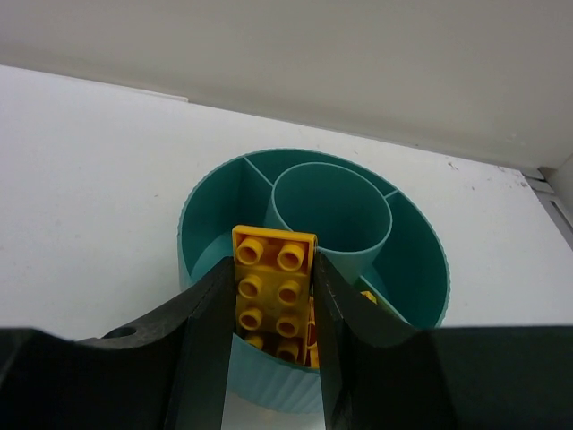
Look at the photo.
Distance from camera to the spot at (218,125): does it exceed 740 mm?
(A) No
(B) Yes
A
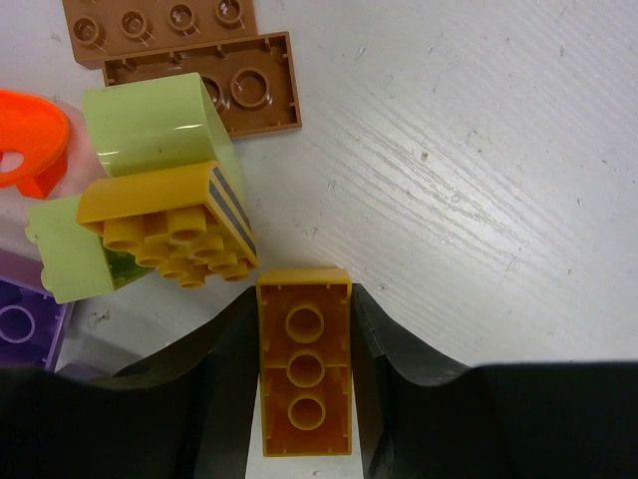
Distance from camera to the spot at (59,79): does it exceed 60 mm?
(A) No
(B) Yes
B
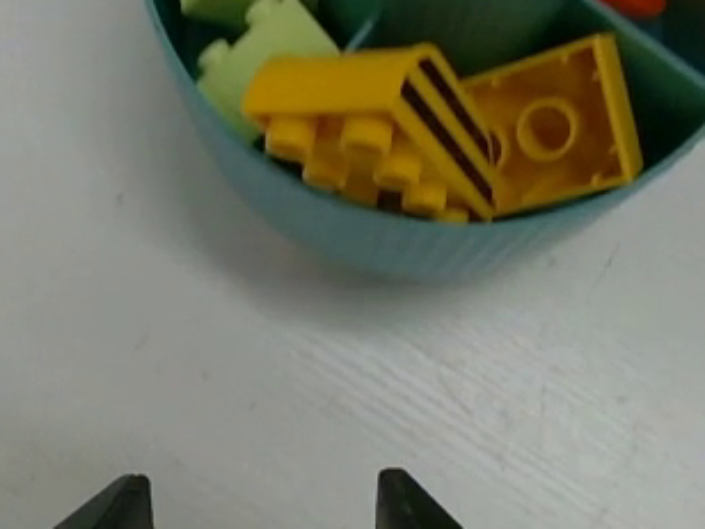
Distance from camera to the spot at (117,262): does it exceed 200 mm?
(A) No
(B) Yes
B
